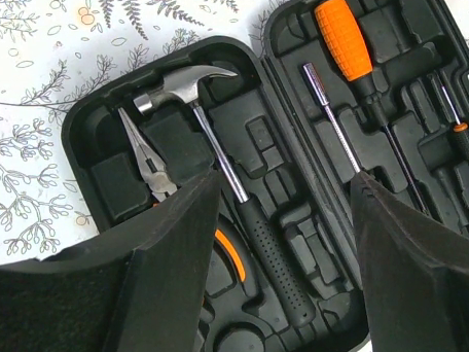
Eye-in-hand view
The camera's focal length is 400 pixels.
If the pliers located at (152,168) drifted to the right in the image and the screwdriver located at (466,140) didn't move, would the two get closer horizontally? Answer in JSON. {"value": "yes"}
After swapping the hammer located at (180,85) with the screwdriver located at (466,140), is the hammer located at (180,85) on the left or right side of the screwdriver located at (466,140), as seen by the camera? Answer in JSON. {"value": "right"}
